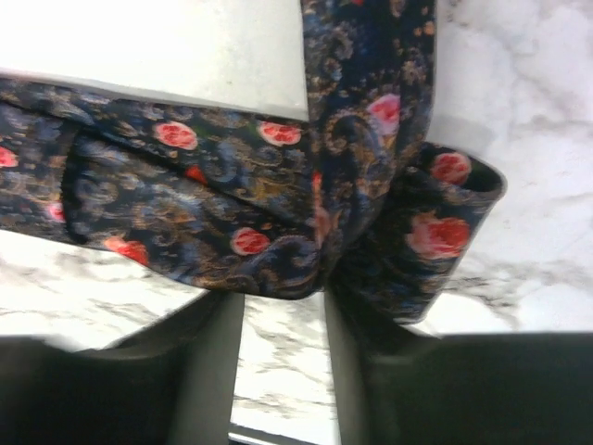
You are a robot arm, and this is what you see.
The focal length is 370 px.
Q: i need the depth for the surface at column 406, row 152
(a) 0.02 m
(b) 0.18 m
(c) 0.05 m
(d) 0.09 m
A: d
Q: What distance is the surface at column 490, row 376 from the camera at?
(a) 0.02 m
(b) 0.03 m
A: b
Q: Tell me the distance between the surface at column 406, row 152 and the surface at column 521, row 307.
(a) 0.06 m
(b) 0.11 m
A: b
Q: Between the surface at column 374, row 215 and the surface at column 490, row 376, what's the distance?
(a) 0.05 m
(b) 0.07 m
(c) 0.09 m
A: b
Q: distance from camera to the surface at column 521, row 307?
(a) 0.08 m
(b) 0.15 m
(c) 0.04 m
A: b
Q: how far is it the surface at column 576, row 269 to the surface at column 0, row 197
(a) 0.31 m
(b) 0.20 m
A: b
